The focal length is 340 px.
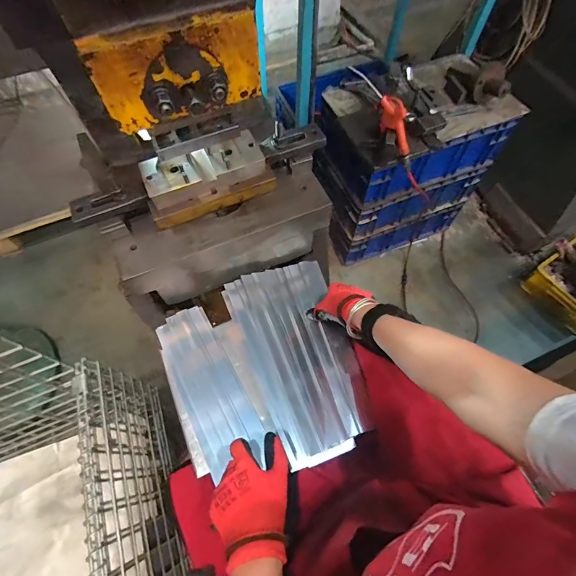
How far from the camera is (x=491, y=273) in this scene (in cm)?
116.7

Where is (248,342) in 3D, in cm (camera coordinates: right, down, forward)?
(-6.9, 9.7, 60.9)

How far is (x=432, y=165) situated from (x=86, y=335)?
4.137ft

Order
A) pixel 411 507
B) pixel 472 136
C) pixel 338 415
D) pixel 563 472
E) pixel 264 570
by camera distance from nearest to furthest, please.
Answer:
pixel 563 472 → pixel 264 570 → pixel 411 507 → pixel 338 415 → pixel 472 136

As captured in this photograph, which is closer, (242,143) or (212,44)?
(212,44)

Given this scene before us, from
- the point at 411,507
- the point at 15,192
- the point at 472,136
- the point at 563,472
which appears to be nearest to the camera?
the point at 563,472

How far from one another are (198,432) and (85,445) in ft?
0.73

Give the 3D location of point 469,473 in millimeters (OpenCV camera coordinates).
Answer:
(234, 239, 445)

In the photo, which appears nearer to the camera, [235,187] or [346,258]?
[235,187]

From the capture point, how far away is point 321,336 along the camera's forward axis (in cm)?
61.3

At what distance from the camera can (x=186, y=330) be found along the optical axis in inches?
24.73

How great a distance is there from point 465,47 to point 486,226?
62.1 cm

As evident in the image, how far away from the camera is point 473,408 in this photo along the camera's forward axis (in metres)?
0.34

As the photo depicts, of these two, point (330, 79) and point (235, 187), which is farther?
point (330, 79)

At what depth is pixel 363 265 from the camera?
117.1 cm

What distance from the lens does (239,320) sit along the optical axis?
0.62m

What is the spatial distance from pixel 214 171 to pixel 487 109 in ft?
2.65

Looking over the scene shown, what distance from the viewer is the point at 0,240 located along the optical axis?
119.4 cm

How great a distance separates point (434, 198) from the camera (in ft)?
3.74

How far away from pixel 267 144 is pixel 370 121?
1.710 ft

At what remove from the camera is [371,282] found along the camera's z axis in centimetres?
113.8

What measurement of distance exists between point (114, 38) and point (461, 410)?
486 mm

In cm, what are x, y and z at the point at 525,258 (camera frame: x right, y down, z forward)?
(88.9, -11.2, 128.9)
